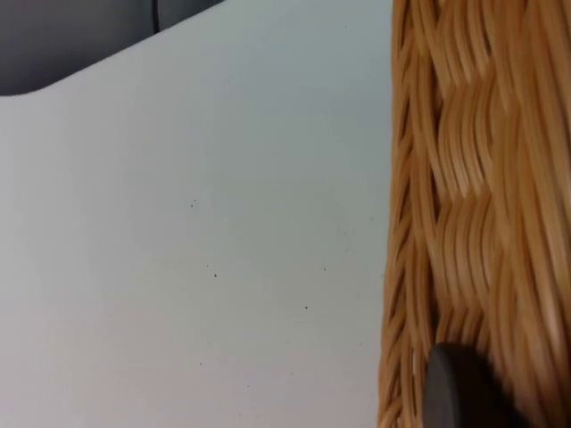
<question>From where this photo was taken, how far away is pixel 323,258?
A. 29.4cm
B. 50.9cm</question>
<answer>A</answer>
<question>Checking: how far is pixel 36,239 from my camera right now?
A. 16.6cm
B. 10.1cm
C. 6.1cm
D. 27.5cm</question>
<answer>D</answer>
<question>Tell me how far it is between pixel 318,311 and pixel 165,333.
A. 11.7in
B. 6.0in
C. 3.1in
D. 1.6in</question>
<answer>C</answer>
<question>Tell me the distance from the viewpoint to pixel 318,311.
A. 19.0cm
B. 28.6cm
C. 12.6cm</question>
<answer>B</answer>
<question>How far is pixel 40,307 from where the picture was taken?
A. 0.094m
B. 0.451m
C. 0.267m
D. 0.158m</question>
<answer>C</answer>
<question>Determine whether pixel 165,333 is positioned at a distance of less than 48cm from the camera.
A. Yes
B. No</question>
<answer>A</answer>
